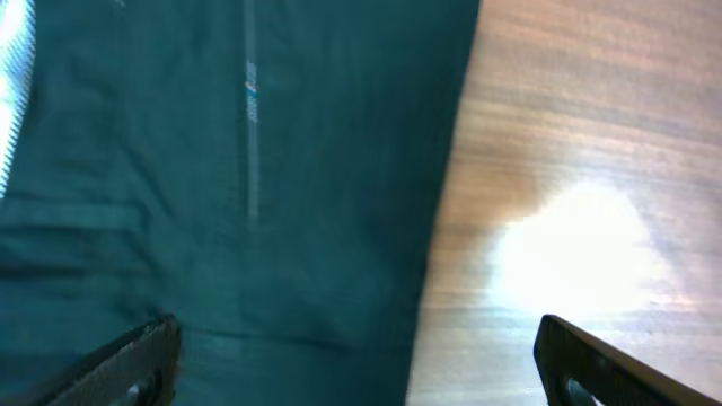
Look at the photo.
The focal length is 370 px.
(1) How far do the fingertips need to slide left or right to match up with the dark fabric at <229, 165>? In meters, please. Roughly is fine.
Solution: 0.08 meters left
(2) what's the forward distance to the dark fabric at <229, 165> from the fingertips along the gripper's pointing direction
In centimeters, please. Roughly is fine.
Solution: 14 centimeters
